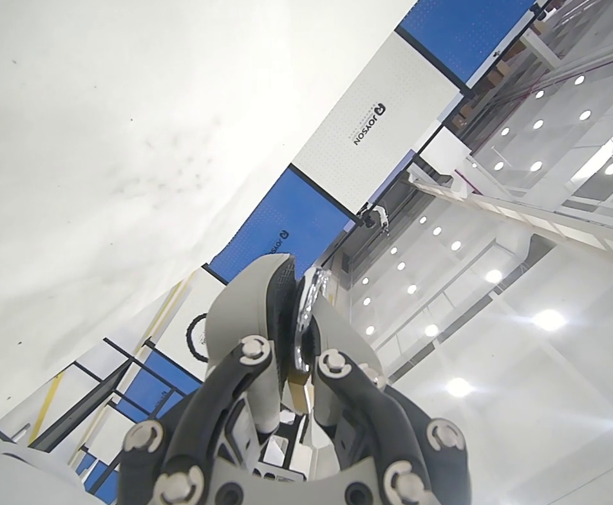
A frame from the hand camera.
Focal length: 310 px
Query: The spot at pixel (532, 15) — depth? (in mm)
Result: 2379 mm.
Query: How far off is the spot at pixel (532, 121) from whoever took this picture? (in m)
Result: 11.180 m.
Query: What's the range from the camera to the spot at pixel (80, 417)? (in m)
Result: 1.711 m.
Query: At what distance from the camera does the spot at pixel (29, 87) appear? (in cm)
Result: 8.5 cm.
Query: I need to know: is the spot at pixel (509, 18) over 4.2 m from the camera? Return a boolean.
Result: False
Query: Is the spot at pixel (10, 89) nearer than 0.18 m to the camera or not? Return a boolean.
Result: True
